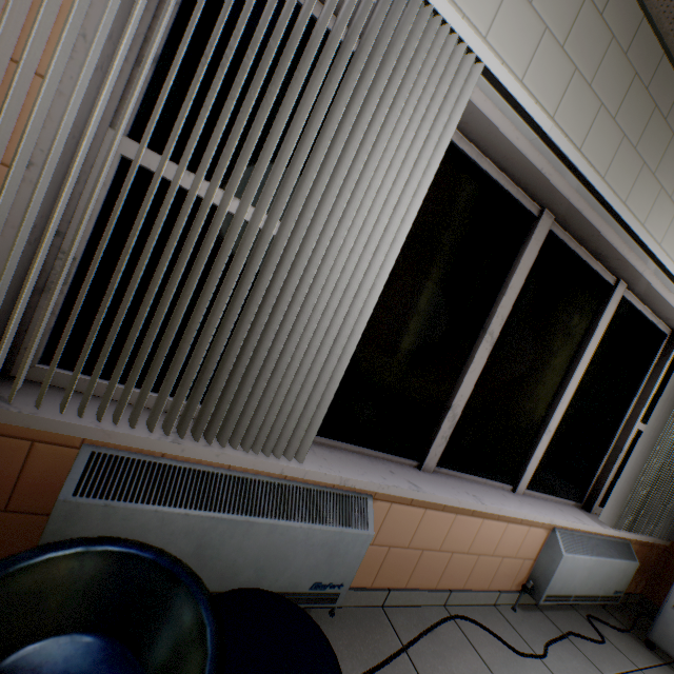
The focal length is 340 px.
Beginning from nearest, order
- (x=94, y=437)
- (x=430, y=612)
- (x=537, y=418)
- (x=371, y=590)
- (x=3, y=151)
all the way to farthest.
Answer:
(x=3, y=151), (x=94, y=437), (x=371, y=590), (x=430, y=612), (x=537, y=418)

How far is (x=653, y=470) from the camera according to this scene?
2.51 meters

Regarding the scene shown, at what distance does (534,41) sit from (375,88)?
0.90 m

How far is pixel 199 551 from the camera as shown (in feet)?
3.98

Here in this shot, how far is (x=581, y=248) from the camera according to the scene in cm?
209

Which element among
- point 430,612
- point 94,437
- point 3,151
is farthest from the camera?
point 430,612

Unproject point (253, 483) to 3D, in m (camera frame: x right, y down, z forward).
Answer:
(-0.33, 0.58, 1.34)

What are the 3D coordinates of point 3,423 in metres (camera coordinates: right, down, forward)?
(-1.01, 0.26, 1.02)

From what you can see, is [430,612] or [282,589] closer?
[282,589]

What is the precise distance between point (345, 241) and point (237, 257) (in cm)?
38

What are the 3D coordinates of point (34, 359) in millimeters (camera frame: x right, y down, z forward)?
(-988, 74, 1100)

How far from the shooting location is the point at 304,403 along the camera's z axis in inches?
48.9

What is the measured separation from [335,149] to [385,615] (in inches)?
88.2

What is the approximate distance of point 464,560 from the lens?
2092 mm

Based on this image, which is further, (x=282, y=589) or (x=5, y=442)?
(x=282, y=589)

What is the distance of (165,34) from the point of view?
3.56ft

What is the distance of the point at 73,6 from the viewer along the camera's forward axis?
2.57 feet

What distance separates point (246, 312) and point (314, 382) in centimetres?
35

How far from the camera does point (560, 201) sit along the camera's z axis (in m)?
1.75

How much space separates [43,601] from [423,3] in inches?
71.4

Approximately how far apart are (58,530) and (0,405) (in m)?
0.41

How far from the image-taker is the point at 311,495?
1.45m

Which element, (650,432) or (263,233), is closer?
(263,233)
